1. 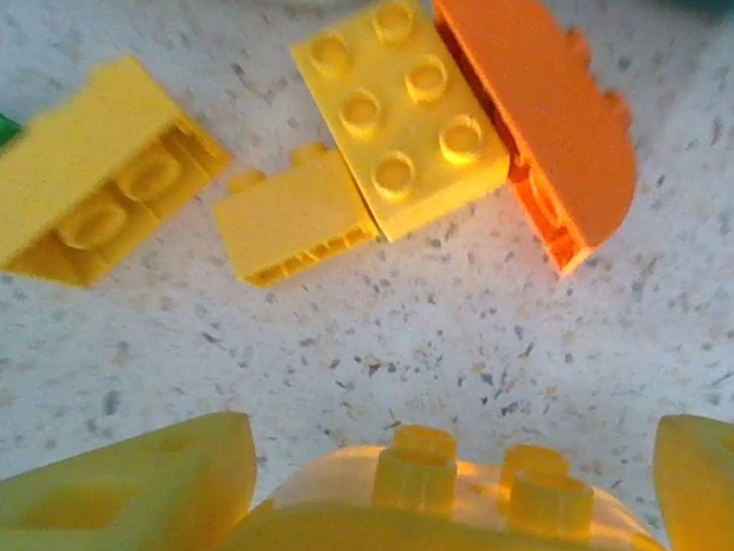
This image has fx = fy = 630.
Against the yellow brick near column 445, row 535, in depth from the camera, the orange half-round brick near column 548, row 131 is farther.
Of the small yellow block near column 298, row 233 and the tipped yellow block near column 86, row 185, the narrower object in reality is the small yellow block.
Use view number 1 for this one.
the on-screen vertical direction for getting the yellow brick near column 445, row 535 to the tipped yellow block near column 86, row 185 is up
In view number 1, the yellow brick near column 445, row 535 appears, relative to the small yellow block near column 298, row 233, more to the right.
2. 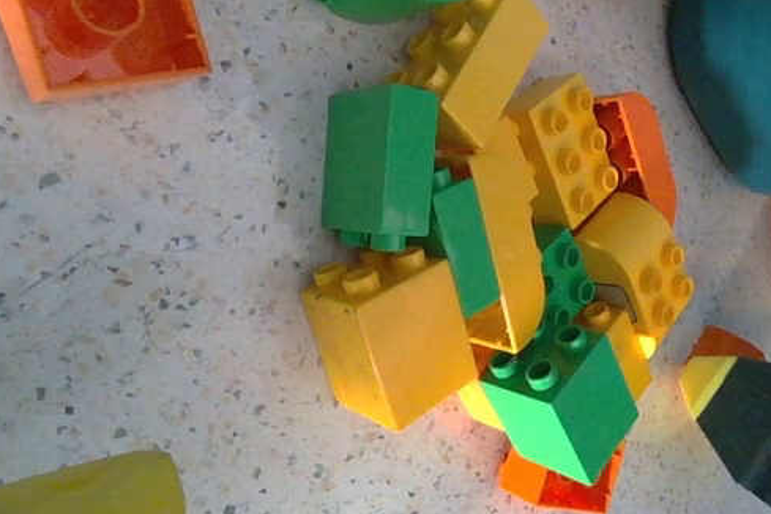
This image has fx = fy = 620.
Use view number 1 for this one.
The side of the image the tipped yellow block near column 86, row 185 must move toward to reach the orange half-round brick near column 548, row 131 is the right.
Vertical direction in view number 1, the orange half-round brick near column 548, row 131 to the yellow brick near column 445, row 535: down.
